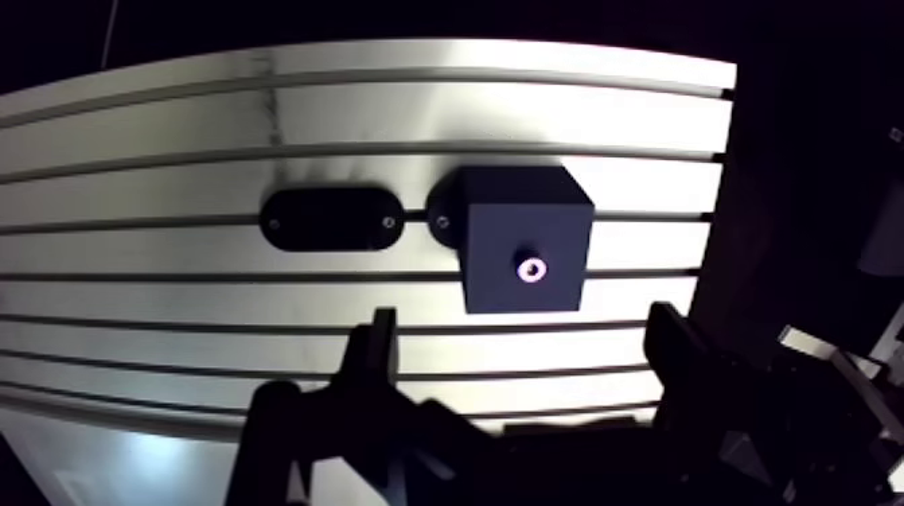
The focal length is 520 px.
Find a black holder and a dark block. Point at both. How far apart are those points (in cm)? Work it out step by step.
Black holder: pixel (330, 220), depth ≈ 35.0 cm
Dark block: pixel (518, 224), depth ≈ 29.5 cm
Gap across the image ≈ 12.0 cm
Depth gap = 35.0 - 29.5 = 5.5 cm
Total distance = √(gap across the image² + depth gap²) = √(12.0² + 5.5²) = 13.2 cm
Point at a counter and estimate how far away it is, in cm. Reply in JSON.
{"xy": [160, 123], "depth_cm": 32.7}
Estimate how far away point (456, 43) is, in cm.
31.0
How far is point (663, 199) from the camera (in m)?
0.362
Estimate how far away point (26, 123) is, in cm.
32.0
